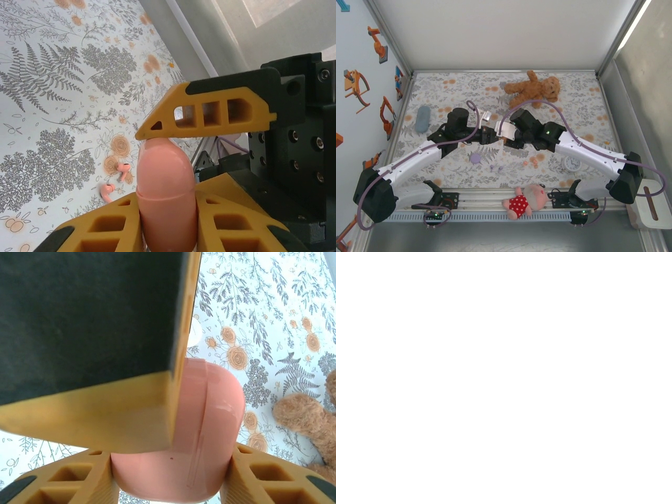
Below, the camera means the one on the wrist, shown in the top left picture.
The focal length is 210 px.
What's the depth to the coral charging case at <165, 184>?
6.9 cm.
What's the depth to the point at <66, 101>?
31.0 cm.
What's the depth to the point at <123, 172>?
33.9 cm.
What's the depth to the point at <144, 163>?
7.3 cm.
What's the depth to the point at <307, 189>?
9.8 cm.
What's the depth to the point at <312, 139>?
9.1 cm.
